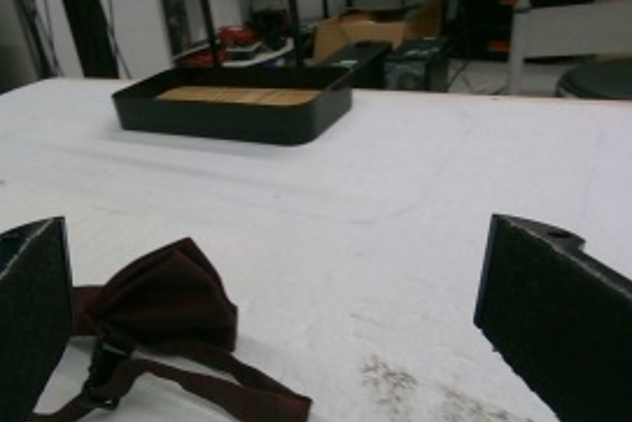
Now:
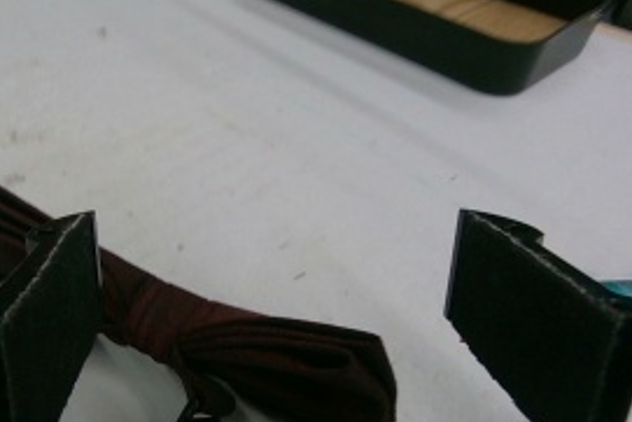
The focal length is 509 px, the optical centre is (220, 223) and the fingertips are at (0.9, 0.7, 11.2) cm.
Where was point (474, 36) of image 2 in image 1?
[267, 109]
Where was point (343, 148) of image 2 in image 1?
[198, 201]
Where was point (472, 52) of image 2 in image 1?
[272, 120]
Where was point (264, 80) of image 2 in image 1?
[134, 178]
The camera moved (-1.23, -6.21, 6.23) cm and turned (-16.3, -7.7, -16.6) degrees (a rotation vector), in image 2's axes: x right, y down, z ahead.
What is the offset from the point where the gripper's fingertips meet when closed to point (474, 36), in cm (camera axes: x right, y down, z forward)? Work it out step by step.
Match in image 1: (267, 109)
Lens distortion: small
Corrected for the turn = (267, 109) rotated by (16.3, 7.7, 16.6) degrees = (404, -29)
Shift in x = 404 - 474 = -70 px
Pixels from centre = 404 - 220 = 184 px
Depth = (focal length * move right - pixels from centre * move ahead) / shift = (509 * (-1.23) - 184 * 6.23) / (-70) = (-626.07 - 1146.32) / (-70) = -1772.39 / (-70) = 25.3 cm
Right of the camera = (x - centre x) * depth / focal length = (474 - 220) * 25.3 / 509 = 12.6 cm
Down from the camera = (y - centre y) * depth / focal length = (36 - 223) * 25.3 / 509 = -9.3 cm
From the fingertips = (right, down, depth) - fingertips = (12.6, -9.3, 25.3) - (0.9, 0.7, 11.2) = (11.7, -10.0, 14.1) cm
Is that point where the fingertips would close? no
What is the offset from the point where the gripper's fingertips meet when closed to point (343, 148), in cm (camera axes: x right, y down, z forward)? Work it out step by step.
Match in image 1: (198, 201)
Lens distortion: small
Corrected for the turn = (198, 201) rotated by (16.3, 7.7, 16.6) degrees = (296, 56)
Shift in y = 56 - 148 = -92 px
Pixels from centre = 56 - 223 = -167 px
Depth = (focal length * move down - pixels from centre * move ahead) / shift = (509 * (-6.21) - (-167) * 6.23) / (-92) = (-3160.89 - (-1040.41)) / (-92) = -2120.48 / (-92) = 23.0 cm
Right of the camera = (x - centre x) * depth / focal length = (343 - 220) * 23.0 / 509 = 5.6 cm
Down from the camera = (y - centre y) * depth / focal length = (148 - 223) * 23.0 / 509 = -3.4 cm
From the fingertips = (right, down, depth) - fingertips = (5.6, -3.4, 23.0) - (0.9, 0.7, 11.2) = (4.7, -4.1, 11.8) cm
Is that point where the fingertips would close? no
